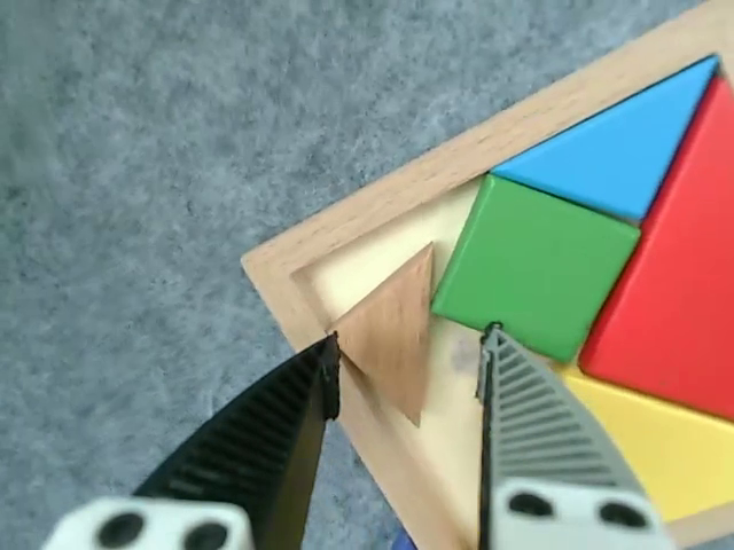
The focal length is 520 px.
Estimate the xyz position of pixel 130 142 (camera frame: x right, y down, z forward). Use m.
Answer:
(-0.061, -0.034, 0.135)

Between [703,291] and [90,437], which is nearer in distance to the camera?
[703,291]

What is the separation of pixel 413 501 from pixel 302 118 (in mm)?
106

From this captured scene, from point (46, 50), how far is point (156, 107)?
0.104ft

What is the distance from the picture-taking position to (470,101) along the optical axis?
4.73 inches

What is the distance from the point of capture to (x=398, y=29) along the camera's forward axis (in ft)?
0.39

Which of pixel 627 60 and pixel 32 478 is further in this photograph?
pixel 32 478

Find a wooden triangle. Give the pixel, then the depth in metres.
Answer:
(390, 337), 0.128 metres

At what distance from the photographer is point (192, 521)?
72mm

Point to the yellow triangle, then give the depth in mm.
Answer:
(665, 448), 127 mm

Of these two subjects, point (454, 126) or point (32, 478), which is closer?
point (454, 126)

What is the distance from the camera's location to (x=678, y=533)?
0.14 meters

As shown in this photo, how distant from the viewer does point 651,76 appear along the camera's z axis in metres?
0.11

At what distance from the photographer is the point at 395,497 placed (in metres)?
0.14

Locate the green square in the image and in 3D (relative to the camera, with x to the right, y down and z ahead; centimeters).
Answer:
[533, 269], at (3.9, -0.1, 11.9)

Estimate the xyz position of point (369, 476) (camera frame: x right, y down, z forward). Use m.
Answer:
(0.001, 0.059, 0.153)

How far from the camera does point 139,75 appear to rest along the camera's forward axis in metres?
0.13

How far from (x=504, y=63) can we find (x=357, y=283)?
0.06 metres

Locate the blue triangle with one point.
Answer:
(625, 142)

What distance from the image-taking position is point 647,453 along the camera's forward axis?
0.419 feet

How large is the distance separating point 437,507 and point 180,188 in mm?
111

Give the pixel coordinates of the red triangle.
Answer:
(677, 311)

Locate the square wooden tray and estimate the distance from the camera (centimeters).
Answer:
(379, 201), 12.3 centimeters
